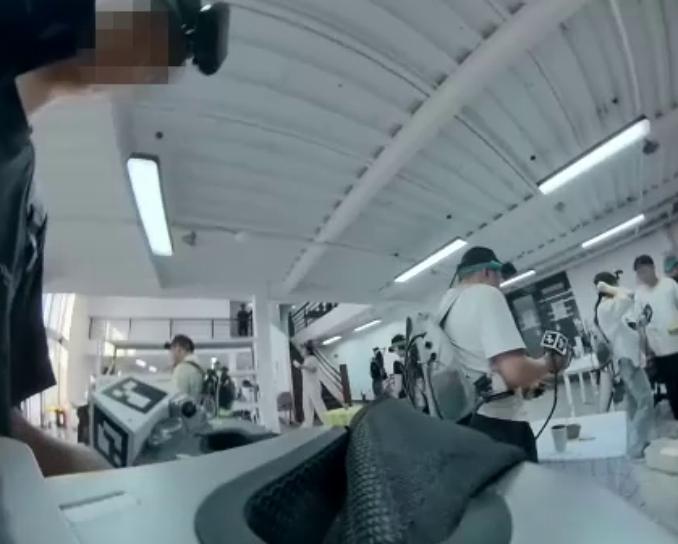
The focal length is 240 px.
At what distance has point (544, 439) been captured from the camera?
888 millimetres

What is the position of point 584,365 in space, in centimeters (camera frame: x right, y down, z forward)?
(315.2, 109.0, 209.2)

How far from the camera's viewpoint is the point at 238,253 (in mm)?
3151

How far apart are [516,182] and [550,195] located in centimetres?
67.5

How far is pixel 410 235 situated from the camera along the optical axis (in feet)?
10.79

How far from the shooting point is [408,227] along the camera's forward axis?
10.227 feet

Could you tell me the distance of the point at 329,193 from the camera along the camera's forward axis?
241.4 centimetres

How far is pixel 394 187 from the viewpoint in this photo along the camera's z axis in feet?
7.92

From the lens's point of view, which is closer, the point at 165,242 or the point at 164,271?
the point at 165,242

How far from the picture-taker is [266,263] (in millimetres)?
3495

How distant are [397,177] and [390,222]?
2.501 ft

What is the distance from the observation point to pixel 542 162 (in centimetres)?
206.4

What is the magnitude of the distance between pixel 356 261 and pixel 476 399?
10.426 ft

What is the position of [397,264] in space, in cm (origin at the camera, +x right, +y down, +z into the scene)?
(97.7, -13.4, 404.8)

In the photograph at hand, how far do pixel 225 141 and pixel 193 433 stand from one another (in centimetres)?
203.1

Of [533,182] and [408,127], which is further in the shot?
[533,182]

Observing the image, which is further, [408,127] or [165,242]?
[165,242]
